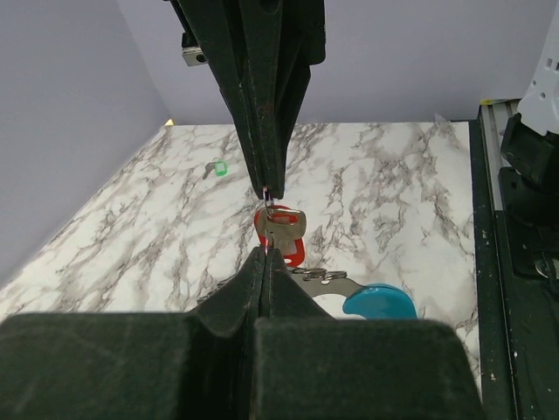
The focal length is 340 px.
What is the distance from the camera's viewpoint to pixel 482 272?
0.422 m

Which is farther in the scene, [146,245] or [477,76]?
[477,76]

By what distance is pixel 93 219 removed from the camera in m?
0.658

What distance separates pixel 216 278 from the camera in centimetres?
48.7

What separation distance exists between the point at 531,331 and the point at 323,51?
0.358m

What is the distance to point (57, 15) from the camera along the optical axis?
2.050 ft

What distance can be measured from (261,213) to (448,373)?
0.137 metres

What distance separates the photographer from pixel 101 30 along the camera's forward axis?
0.712m

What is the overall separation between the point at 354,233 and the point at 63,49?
0.637m

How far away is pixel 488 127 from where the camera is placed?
60.9 cm

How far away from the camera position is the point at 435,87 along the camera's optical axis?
0.663m

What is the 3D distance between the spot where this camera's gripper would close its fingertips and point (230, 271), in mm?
355

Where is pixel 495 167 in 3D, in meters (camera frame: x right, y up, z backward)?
(0.337, 0.073, -0.533)

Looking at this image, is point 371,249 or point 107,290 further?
point 107,290

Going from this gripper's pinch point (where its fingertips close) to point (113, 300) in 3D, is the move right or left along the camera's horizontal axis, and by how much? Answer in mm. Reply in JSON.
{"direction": "left", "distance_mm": 240}

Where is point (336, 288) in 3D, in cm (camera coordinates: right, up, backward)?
(2.7, -3.6, -16.8)

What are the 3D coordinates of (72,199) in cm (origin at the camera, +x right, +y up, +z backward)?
(-42.4, 3.0, -68.5)

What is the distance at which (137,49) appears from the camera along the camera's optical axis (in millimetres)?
805

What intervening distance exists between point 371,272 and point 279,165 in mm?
322

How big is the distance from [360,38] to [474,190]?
1.158 ft

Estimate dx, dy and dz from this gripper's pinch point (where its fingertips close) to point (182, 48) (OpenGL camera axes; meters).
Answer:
(-0.048, 0.110, -0.039)

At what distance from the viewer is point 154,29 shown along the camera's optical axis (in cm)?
76.1

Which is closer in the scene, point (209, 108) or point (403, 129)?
point (403, 129)

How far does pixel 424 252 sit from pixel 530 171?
0.492ft

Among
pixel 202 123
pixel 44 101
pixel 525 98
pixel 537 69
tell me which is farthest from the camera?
pixel 202 123

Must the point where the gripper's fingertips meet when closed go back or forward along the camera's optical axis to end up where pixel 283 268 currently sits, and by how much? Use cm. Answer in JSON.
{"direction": "back", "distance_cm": 3.0}

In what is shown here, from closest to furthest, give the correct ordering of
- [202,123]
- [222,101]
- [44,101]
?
[44,101], [222,101], [202,123]
